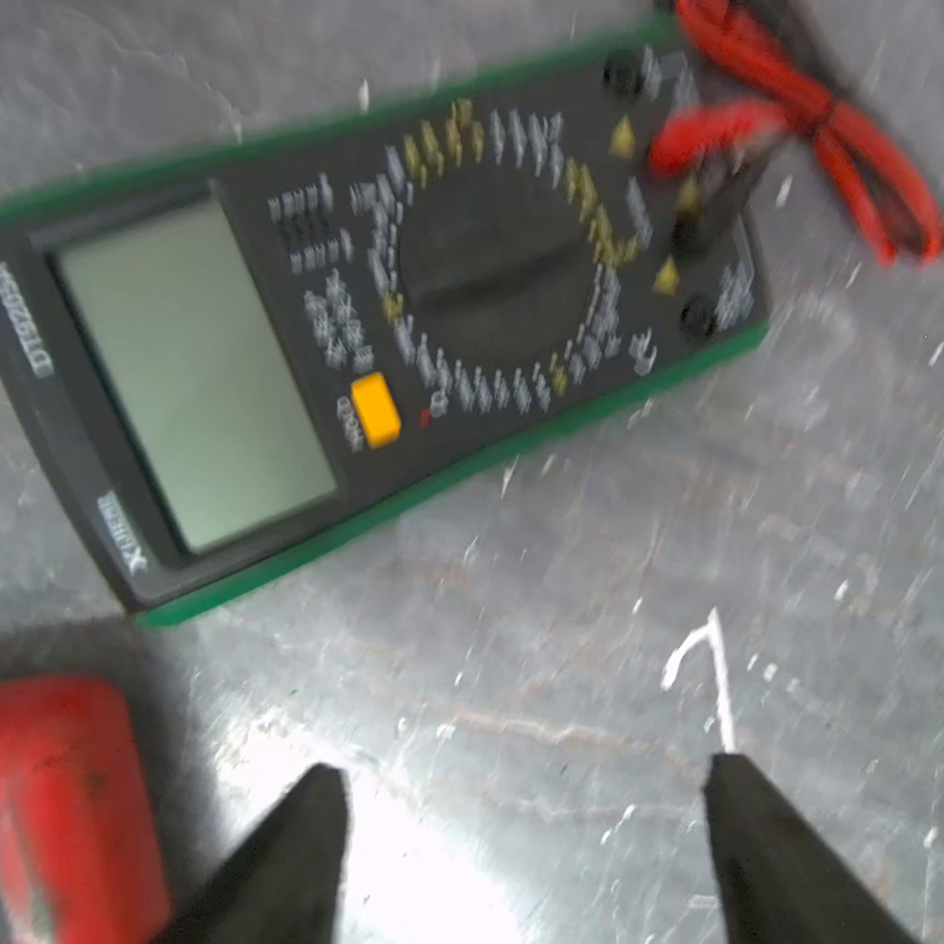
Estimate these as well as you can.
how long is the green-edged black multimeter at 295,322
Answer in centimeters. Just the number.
14.7

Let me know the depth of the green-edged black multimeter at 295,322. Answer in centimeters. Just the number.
12.1

